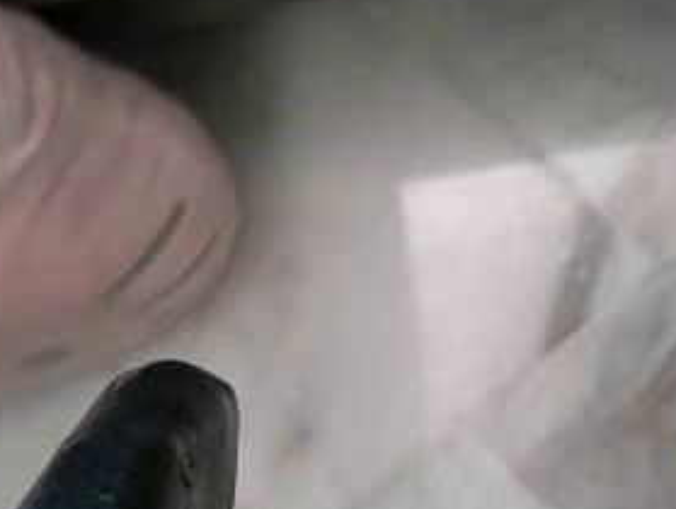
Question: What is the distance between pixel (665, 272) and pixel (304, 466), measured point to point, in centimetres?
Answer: 26.4

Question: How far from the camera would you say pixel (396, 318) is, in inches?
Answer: 25.6

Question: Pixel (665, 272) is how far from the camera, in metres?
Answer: 0.607

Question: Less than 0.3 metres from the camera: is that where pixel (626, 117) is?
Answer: No.

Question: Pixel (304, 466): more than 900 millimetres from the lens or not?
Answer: No.

